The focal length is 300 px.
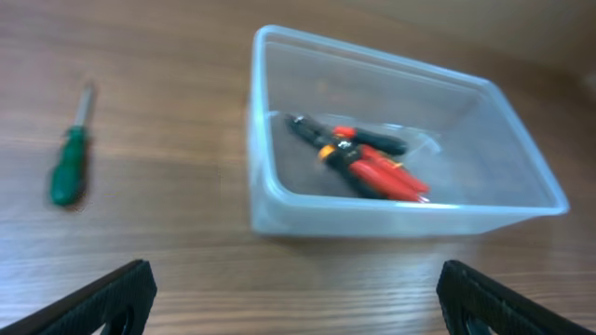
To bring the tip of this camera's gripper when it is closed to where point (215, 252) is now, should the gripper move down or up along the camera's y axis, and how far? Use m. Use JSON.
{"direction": "down", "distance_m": 0.037}

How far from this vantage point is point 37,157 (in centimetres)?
24.5

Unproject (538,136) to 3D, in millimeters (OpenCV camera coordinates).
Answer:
(458, -62, 570)

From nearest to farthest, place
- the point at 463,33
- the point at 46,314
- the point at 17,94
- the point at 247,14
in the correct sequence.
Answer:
1. the point at 46,314
2. the point at 17,94
3. the point at 247,14
4. the point at 463,33

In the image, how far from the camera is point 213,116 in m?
0.329

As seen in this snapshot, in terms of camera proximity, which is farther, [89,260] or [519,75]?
[519,75]

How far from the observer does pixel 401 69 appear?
13.64 inches

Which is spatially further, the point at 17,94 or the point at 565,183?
the point at 565,183

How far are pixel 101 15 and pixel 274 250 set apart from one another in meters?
0.337

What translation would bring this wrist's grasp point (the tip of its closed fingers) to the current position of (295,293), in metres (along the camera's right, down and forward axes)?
(-0.001, 0.074, 0.165)

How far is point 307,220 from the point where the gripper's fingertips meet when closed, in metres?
0.150

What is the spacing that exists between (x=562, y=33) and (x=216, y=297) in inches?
35.71

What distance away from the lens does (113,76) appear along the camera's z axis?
311 mm

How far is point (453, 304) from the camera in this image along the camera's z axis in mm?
87

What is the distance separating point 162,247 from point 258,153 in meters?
0.110

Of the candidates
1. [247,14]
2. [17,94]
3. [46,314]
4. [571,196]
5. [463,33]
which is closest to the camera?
[46,314]

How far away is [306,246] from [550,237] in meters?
0.375

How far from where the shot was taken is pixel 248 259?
261mm

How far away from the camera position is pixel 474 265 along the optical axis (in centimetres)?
34.7

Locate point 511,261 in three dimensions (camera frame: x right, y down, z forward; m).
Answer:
(0.264, 0.116, 0.370)

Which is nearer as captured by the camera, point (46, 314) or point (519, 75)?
point (46, 314)

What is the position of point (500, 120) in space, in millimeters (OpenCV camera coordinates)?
(245, -58, 364)

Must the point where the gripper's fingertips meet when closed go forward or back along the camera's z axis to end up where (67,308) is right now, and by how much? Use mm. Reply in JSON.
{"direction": "back", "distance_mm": 32}

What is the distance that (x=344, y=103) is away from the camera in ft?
1.245

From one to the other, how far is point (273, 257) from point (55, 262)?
161 millimetres

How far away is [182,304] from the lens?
226mm

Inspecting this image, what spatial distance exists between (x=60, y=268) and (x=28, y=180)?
7.8cm
